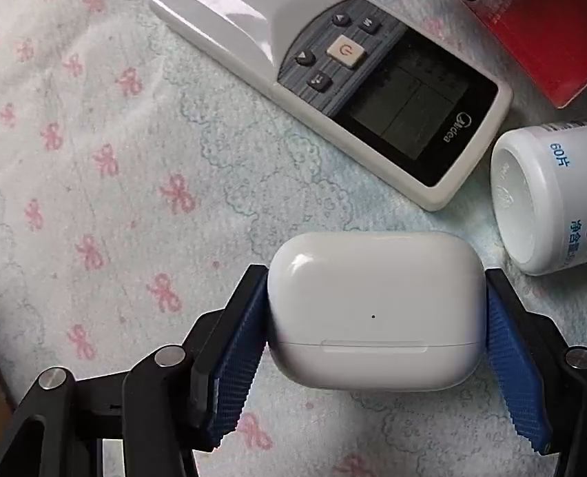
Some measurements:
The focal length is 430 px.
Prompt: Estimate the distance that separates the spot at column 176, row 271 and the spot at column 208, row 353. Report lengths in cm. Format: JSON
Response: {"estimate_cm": 7.1}

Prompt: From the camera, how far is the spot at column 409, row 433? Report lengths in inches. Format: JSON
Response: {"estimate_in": 5.1}

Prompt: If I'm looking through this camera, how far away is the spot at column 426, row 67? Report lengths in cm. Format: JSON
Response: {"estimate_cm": 13.5}

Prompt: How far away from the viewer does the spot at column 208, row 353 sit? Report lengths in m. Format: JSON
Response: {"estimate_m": 0.084}

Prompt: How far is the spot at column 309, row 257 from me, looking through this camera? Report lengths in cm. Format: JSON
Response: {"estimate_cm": 10.4}

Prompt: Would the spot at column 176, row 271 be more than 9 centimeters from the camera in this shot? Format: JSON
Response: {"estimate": true}

